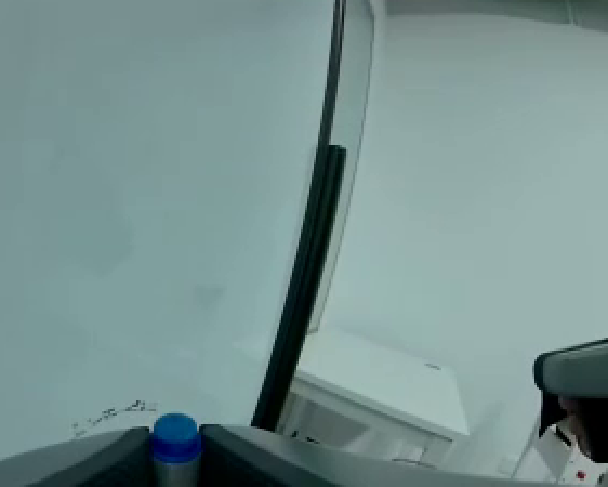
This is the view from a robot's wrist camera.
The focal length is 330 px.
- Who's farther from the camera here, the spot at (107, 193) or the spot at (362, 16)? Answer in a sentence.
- Between the spot at (107, 193) and the spot at (362, 16), the more distant from the lens is the spot at (362, 16).
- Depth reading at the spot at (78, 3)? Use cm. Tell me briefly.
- The spot at (78, 3) is at a depth of 6.7 cm.
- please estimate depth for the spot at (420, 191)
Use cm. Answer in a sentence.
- The estimated depth of the spot at (420, 191) from the camera is 174.1 cm.
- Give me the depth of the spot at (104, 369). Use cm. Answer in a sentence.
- The spot at (104, 369) lies at roughly 9.7 cm from the camera.
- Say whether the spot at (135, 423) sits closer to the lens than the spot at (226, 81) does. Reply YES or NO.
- YES
